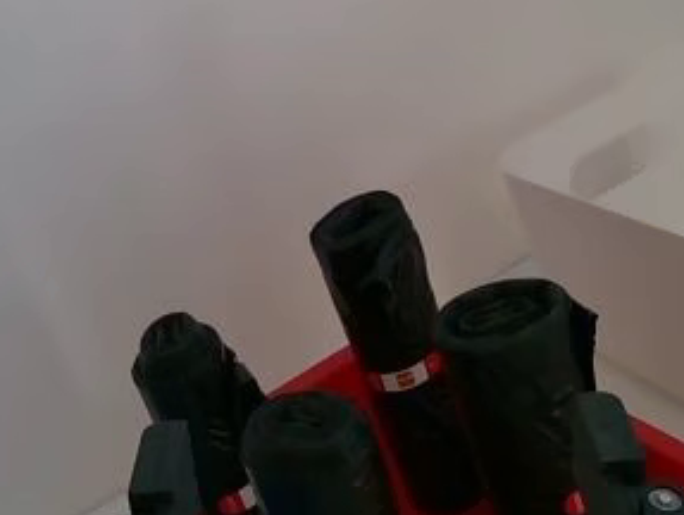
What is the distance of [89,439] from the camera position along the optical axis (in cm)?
54.5

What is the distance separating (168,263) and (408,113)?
17.6 cm

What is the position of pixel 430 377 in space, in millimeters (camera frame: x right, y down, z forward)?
(39, 53, 431)

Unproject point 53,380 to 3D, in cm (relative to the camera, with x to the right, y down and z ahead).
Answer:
(-15.7, 6.6, 52.5)

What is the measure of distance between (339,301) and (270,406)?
0.11m

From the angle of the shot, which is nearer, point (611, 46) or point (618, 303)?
point (618, 303)

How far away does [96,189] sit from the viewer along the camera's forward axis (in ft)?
1.66

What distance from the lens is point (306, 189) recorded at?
568mm

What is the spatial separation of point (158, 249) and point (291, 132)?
0.10m

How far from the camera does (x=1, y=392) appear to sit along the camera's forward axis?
51.3 centimetres

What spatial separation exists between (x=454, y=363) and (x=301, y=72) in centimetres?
27.3

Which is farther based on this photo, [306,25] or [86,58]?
[306,25]

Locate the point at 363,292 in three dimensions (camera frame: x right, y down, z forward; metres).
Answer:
(0.009, 0.014, 0.401)

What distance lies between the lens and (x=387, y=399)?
436 millimetres

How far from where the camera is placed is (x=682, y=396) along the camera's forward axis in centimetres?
48.4

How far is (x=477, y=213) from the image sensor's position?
2.083 ft

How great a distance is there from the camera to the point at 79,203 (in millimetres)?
504

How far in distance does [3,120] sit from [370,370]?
0.22 metres

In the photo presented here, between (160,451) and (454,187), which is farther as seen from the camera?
(454,187)

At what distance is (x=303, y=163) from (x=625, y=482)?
0.41m

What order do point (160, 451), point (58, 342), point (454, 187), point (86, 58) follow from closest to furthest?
point (160, 451) < point (86, 58) < point (58, 342) < point (454, 187)

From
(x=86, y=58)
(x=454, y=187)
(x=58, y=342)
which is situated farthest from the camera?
(x=454, y=187)

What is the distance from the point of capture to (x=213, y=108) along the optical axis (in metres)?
0.53
